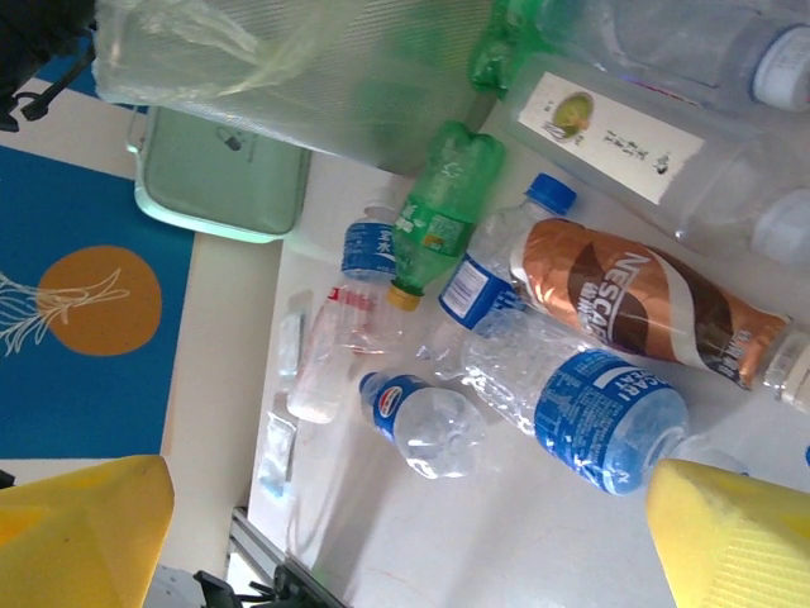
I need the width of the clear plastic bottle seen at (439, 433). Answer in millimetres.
55

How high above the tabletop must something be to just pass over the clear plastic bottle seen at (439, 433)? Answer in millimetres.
58

